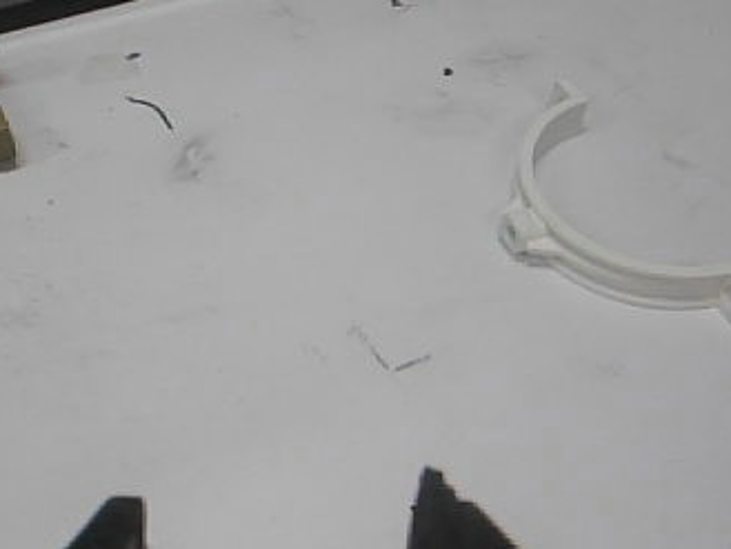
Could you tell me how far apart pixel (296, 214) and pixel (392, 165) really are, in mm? 55 mm
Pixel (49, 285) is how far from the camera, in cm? 44.8 cm
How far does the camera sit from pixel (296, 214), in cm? 48.6 cm
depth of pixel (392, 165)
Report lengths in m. 0.512 m
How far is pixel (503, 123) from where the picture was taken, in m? 0.538 m
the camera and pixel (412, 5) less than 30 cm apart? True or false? False
